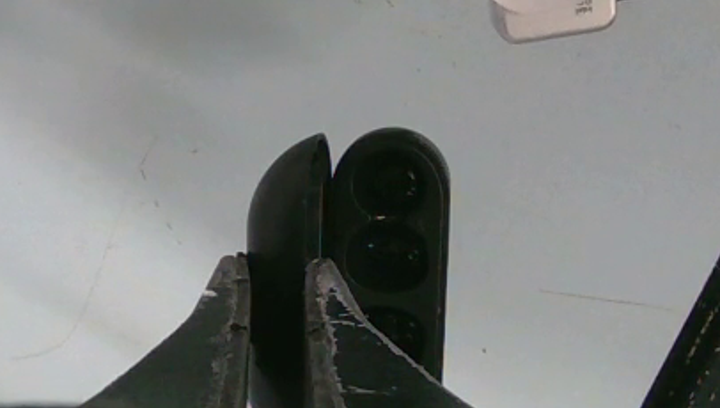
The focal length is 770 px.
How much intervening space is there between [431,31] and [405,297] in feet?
1.008

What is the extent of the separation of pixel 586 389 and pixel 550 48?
186 mm

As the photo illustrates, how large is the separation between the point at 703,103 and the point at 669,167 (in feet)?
0.127

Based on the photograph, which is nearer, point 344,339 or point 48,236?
point 344,339

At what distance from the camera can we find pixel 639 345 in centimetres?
42.3

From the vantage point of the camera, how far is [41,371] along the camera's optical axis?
0.451 meters

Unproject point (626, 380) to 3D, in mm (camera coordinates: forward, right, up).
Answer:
(423, 141, -94)

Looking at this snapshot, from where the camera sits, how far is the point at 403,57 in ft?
1.436

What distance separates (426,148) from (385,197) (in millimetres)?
13

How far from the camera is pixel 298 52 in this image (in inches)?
17.43

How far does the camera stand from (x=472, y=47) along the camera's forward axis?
435mm

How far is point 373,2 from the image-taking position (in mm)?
440

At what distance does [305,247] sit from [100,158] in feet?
1.154

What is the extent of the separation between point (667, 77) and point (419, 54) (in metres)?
0.134

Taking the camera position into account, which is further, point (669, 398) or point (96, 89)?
point (96, 89)

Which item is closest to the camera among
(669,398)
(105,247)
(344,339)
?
(344,339)

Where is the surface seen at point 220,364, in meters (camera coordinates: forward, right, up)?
(0.092, -0.017, -0.019)

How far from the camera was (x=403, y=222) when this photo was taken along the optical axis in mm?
155

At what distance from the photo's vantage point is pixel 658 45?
42.7cm

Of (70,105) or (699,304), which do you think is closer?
(699,304)

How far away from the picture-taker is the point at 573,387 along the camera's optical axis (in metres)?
0.425

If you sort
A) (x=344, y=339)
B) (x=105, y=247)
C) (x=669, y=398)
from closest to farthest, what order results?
(x=344, y=339)
(x=669, y=398)
(x=105, y=247)

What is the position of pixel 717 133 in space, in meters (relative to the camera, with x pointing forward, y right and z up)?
(0.423, 0.189, 0.038)
